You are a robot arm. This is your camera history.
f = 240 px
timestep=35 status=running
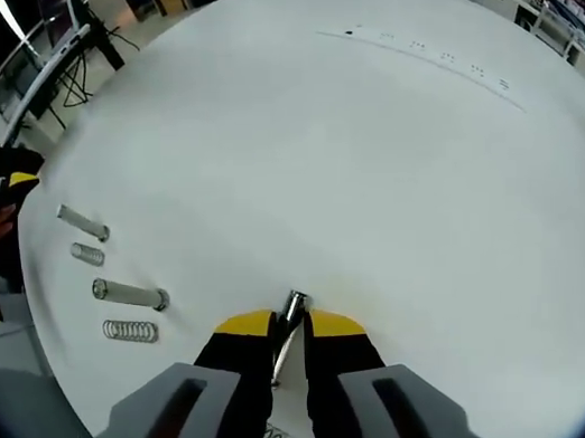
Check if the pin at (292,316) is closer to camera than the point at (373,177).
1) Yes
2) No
1
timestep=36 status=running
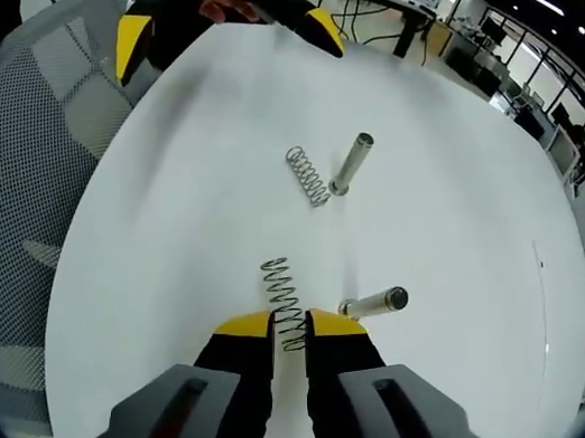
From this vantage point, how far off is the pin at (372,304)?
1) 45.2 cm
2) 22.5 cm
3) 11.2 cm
3
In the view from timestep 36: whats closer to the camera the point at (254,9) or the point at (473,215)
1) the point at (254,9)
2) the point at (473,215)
1
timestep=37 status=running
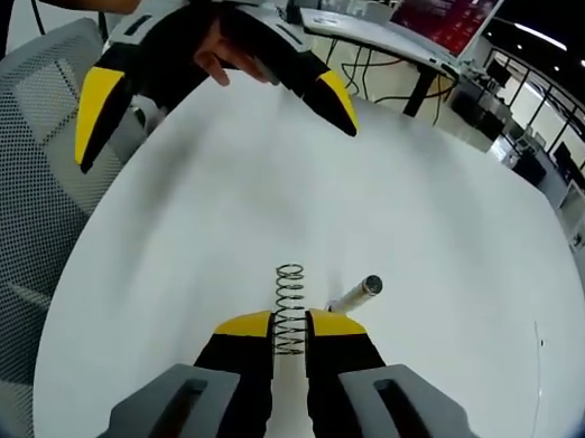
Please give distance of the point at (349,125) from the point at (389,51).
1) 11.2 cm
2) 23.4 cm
2
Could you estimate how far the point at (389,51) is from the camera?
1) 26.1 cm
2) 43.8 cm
1
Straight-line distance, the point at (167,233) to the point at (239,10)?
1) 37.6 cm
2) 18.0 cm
2
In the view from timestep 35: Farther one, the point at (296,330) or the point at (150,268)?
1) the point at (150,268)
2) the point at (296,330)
1
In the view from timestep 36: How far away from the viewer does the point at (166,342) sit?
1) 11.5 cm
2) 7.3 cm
1
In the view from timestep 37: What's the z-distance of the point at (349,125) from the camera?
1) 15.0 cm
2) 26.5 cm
1
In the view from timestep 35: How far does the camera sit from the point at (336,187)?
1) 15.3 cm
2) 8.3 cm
1
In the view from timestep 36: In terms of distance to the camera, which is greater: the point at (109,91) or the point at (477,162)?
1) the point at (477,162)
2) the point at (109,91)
1
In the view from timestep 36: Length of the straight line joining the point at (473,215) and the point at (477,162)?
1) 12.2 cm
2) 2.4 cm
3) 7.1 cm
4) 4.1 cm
1
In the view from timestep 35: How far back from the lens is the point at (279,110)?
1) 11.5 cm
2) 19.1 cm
2
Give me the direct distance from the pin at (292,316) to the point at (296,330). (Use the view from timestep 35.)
1.0 cm
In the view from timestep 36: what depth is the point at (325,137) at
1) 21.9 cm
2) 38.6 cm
1
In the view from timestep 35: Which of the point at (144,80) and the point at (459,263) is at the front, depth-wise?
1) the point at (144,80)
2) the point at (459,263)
2
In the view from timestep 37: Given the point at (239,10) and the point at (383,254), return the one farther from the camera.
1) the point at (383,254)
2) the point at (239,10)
1
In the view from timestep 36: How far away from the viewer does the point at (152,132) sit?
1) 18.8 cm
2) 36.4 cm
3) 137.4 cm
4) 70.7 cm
1
